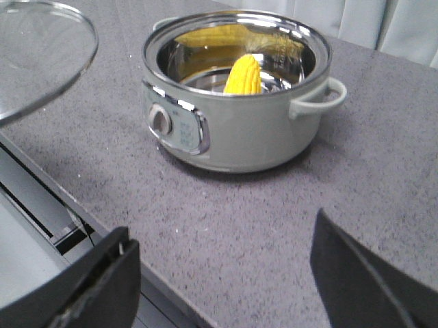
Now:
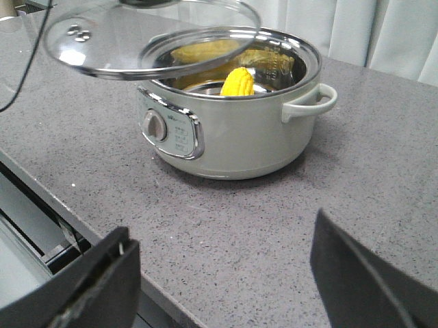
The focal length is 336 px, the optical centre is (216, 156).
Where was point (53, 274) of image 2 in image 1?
[62, 256]
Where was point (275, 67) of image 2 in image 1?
[283, 55]
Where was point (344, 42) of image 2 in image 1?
[355, 23]
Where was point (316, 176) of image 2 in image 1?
[322, 169]
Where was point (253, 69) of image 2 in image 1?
[260, 55]
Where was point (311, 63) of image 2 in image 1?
[320, 55]
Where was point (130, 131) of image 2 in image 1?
[135, 119]
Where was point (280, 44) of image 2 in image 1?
[289, 32]
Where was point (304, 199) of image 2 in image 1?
[309, 193]
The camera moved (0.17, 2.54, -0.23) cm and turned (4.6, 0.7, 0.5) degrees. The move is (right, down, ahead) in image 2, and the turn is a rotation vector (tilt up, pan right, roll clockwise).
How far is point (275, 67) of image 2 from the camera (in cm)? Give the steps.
Match in image 1: (283, 55)
Lens distortion: small
With the camera's turn undone = (283, 55) rotated by (-4.6, -0.7, -0.5) degrees = (277, 83)
Shift in y = 83 - 67 = 16 px
Pixels from centre = 83 - 156 = -73 px
Depth = (focal length · move down - pixels from centre · move ahead) / shift = (336 · 2.54 - (-73) · (-0.23)) / 16 = (853.44 - 16.79) / 16 = 836.65 / 16 = 52.3 cm
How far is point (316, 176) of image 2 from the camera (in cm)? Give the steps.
Match in image 1: (322, 169)
Lens distortion: small
With the camera's turn undone = (322, 169) rotated by (-4.6, -0.7, -0.5) degrees = (318, 195)
Shift in y = 195 - 176 = 19 px
Pixels from centre = 195 - 156 = 39 px
Depth = (focal length · move down - pixels from centre · move ahead) / shift = (336 · 2.54 - 39 · (-0.23)) / 19 = (853.44 - (-8.97)) / 19 = 862.41 / 19 = 45.4 cm
